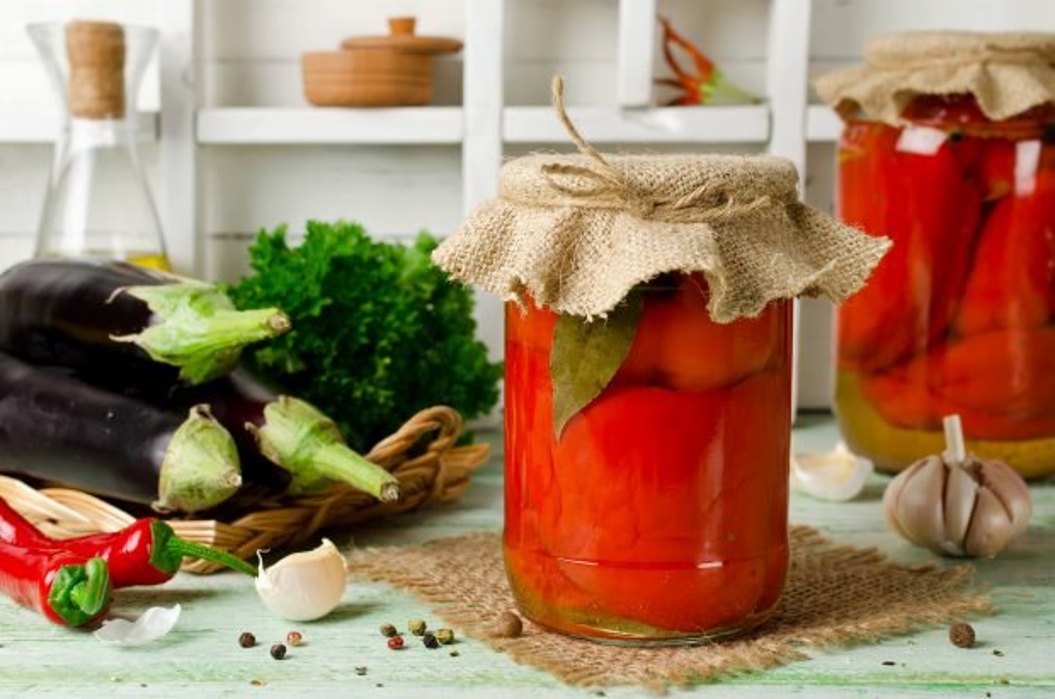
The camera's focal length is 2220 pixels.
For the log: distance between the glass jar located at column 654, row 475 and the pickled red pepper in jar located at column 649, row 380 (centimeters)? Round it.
3 centimeters
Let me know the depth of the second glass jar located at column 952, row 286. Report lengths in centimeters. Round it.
91 centimeters
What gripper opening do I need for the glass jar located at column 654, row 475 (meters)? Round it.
0.09 meters
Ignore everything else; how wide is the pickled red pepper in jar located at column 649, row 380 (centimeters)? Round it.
9 centimeters
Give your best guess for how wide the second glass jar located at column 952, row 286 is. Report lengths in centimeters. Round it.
8 centimeters
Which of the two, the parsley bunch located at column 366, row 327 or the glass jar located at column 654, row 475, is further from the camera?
the parsley bunch
